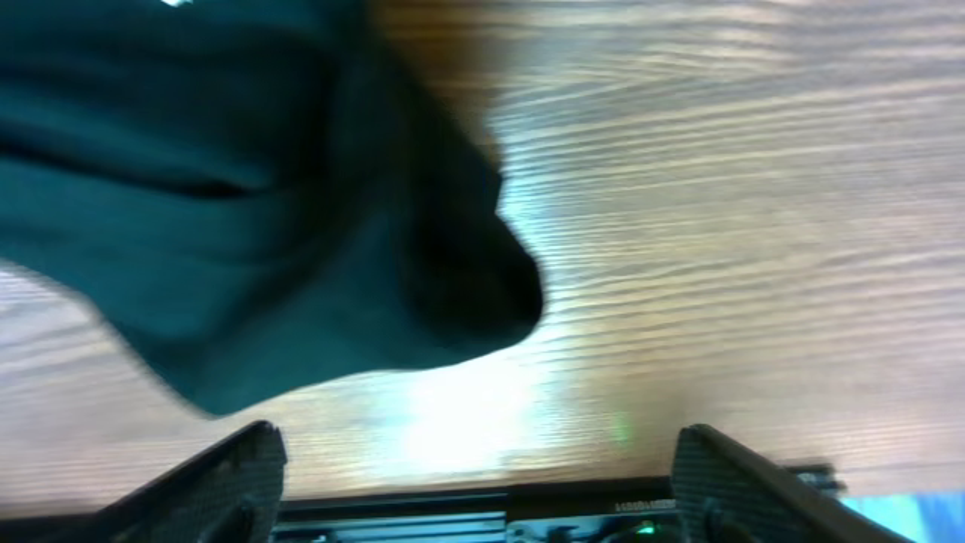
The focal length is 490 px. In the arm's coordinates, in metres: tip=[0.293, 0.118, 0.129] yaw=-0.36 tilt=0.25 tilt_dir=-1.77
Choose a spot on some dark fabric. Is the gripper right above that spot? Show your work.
Dark fabric: pixel (249, 189)
Spot straight below the gripper: (466, 151)
Gap right in the picture ≈ -0.082 m
Gap up in the picture ≈ -0.004 m
Picture right, in the arm's axes = (cos(yaw), sin(yaw)) = (cos(-0.36), sin(-0.36)) = (0.936, -0.352)
Picture up, in the arm's axes = (-sin(yaw), cos(yaw)) = (0.352, 0.936)
Move = gap right × picture right + gap up × picture up = -0.082 × (0.936, -0.352) + (-0.004) × (0.352, 0.936) = (-0.078, 0.025) m
New position = tip + move = (0.293, 0.118) + (-0.078, 0.025) = (0.215, 0.143) m
Length of the move = √((-0.078)² + 0.025²) = 0.082 m
Lined up (within 0.02 m)? 0.082 ≥ 0.02, so no
